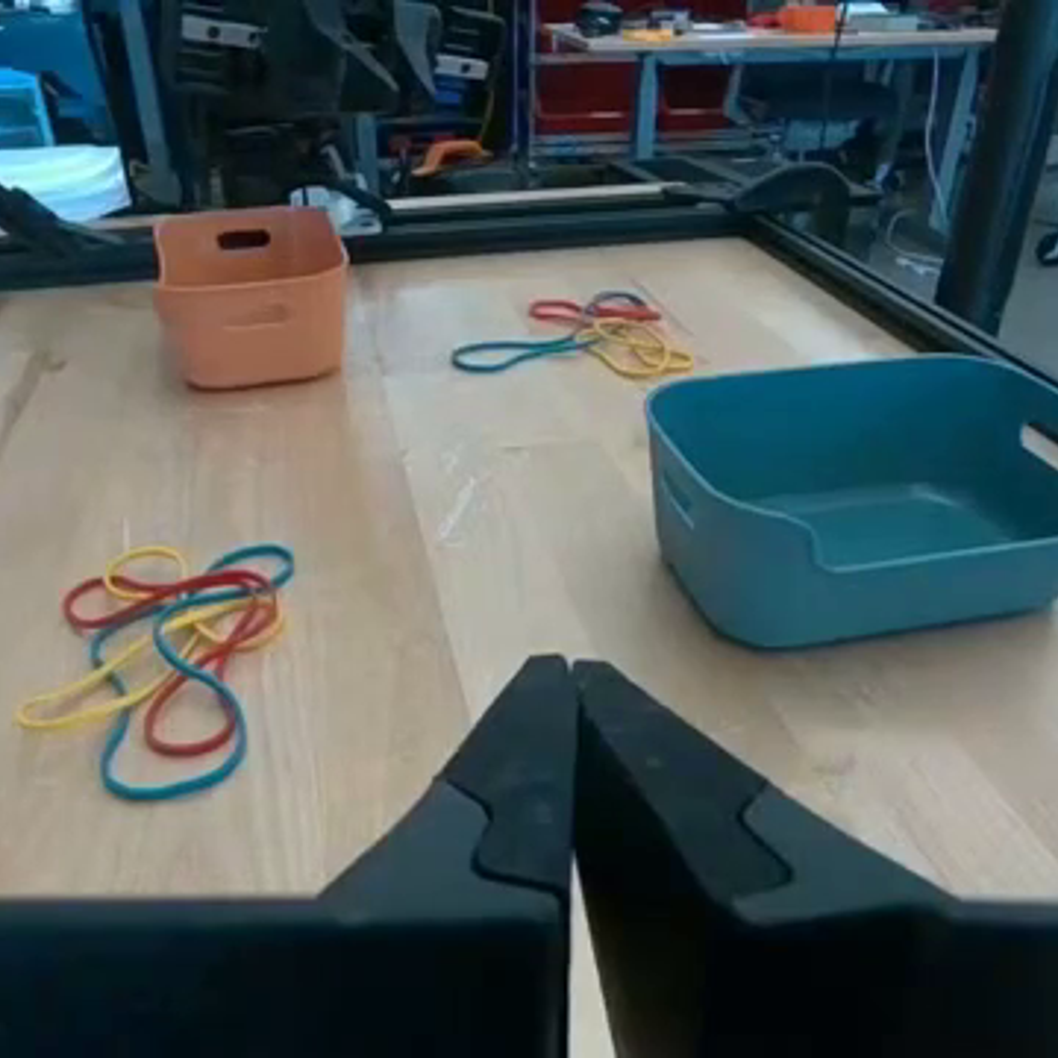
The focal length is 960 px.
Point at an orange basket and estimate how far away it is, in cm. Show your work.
Location: (251, 289)
Endpoints: (157, 296), (345, 296)
Span in the image = 345 - 157 = 188 px
Physical span ≈ 9.3 cm
Distance = focal length · physical span / span in the image = 960 · 9.3 / 188 = 47.5 cm
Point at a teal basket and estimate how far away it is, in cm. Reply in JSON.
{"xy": [865, 512], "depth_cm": 38.7}
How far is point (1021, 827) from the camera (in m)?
0.258
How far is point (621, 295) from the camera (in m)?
0.625
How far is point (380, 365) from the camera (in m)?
0.532
